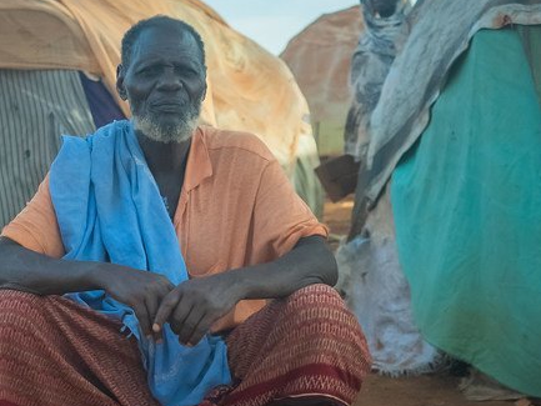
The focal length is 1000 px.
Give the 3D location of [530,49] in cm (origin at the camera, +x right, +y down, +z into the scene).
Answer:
(105, -63, 423)

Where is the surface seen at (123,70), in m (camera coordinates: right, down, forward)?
(-0.43, -0.39, 2.93)

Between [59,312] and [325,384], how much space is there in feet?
2.18

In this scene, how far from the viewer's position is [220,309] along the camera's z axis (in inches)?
93.7

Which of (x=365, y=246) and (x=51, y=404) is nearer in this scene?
(x=51, y=404)

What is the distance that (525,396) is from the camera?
13.9ft

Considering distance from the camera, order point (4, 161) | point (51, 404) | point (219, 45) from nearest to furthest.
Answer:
point (51, 404) < point (4, 161) < point (219, 45)

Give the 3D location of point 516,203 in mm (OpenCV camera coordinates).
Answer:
(977, -4, 4179)

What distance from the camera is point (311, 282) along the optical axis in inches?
99.6

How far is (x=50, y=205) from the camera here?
2676mm

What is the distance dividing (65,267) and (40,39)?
175 inches

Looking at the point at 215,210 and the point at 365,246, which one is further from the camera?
the point at 365,246

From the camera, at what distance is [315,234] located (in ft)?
8.78

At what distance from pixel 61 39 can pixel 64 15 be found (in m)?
0.19

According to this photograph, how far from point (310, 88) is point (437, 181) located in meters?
14.9

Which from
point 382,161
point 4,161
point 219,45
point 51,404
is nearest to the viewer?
point 51,404

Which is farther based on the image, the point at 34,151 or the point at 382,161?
the point at 34,151

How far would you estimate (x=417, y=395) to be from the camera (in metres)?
4.44

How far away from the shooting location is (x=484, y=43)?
14.3ft

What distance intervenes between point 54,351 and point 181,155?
767 mm

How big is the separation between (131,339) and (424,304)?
220 cm

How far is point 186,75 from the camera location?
2785 millimetres

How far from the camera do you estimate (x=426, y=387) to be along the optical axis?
455 centimetres
